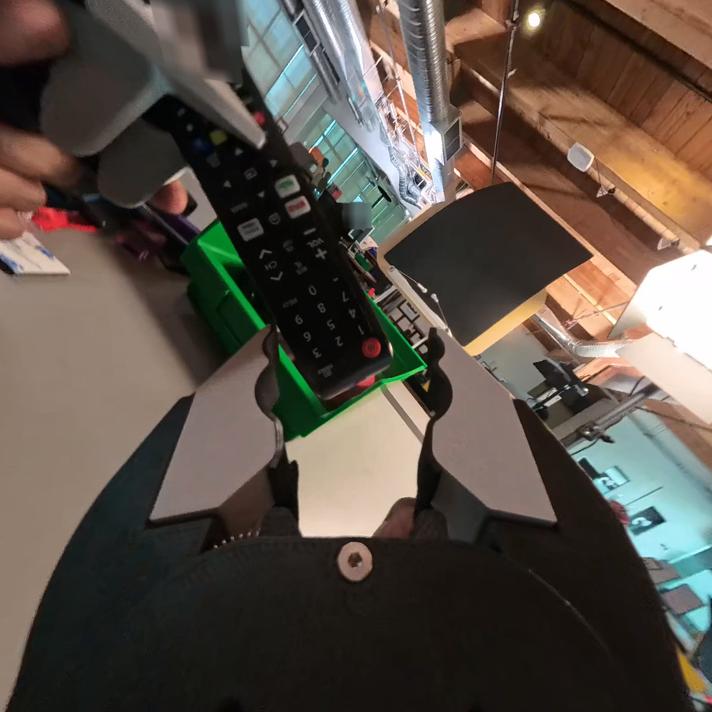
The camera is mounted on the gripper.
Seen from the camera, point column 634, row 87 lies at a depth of 2.50 m.
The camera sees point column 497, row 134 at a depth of 3.40 m.
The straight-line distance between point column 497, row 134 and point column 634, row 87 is 1.18 m.
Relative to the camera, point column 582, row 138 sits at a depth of 2.83 m.
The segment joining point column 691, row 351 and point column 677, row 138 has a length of 3.40 m.
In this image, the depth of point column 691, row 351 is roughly 0.54 m.
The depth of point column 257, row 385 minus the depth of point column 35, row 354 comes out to -0.06 m.
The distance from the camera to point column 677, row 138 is 2.51 m.
